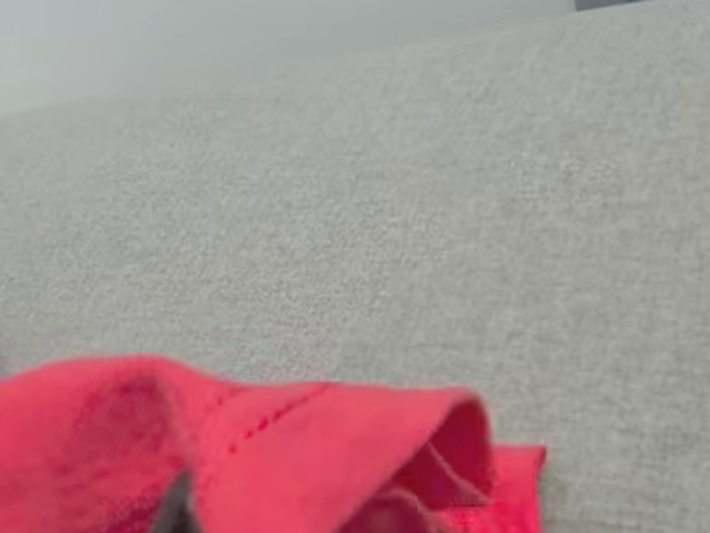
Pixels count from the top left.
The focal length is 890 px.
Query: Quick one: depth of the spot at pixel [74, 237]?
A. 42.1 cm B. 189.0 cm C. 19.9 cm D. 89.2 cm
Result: A. 42.1 cm
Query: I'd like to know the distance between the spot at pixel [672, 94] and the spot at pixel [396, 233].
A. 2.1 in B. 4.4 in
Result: B. 4.4 in
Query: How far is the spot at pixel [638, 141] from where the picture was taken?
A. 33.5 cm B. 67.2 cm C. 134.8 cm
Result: A. 33.5 cm
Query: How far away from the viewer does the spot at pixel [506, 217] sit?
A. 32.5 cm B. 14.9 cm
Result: A. 32.5 cm
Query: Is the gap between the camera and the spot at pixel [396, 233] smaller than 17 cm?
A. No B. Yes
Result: A. No
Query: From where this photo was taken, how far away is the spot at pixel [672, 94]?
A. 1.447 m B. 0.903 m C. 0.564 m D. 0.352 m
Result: D. 0.352 m
